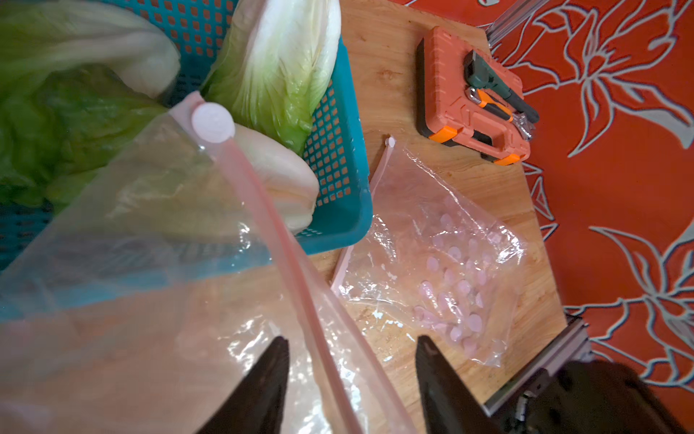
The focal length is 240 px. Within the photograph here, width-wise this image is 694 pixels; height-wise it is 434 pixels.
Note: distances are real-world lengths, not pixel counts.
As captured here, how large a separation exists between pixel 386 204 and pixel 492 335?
1.004 feet

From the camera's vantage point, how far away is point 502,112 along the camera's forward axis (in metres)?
0.463

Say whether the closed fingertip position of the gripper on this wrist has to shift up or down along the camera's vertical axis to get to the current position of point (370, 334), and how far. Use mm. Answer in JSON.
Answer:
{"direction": "down", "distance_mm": 111}

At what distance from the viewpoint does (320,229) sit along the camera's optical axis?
0.828 feet

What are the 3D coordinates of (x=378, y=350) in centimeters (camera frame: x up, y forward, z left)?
(-18.3, 33.7, -3.9)

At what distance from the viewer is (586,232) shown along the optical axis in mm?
571

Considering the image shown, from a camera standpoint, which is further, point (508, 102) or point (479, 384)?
point (508, 102)

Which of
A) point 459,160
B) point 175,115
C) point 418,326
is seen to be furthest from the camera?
point 459,160

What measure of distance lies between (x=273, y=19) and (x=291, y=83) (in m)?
0.045

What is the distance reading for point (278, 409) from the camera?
0.091 metres

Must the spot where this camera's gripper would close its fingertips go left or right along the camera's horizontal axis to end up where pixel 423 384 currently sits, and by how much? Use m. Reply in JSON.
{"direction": "right", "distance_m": 0.026}

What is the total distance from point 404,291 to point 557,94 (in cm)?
59.1

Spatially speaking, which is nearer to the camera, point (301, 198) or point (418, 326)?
point (301, 198)

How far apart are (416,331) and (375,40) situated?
0.467 m

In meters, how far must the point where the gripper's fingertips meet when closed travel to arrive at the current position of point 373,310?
0.264

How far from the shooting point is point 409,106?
44.9cm

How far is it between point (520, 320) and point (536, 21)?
65.6 cm

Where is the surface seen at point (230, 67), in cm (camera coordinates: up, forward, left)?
(12.0, 21.9, 10.9)

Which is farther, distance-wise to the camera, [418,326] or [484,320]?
[484,320]

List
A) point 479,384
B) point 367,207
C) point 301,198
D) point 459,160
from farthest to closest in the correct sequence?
1. point 459,160
2. point 479,384
3. point 367,207
4. point 301,198

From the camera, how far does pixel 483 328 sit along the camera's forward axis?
1.428 feet

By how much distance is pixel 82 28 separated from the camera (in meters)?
0.182

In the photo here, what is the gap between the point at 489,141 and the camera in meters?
0.487

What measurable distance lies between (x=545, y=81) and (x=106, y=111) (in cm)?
80.5

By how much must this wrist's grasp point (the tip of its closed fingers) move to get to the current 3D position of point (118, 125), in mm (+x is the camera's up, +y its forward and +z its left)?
(100, 58, 147)

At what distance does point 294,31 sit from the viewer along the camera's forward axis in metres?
0.205

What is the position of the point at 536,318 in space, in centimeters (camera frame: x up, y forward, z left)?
(-21.5, 51.2, -39.1)
